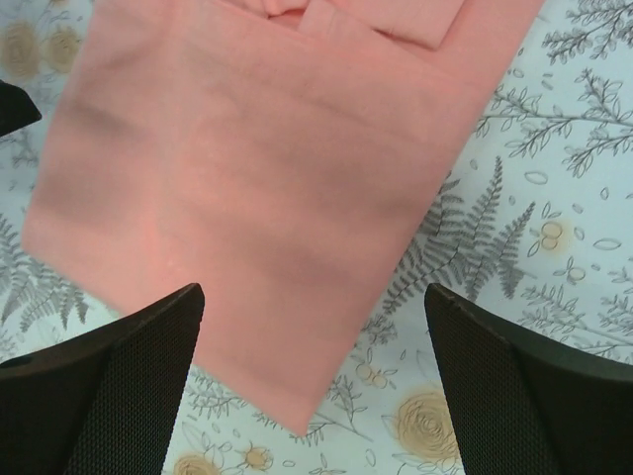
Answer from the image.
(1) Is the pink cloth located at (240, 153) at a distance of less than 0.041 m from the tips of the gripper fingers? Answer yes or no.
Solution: no
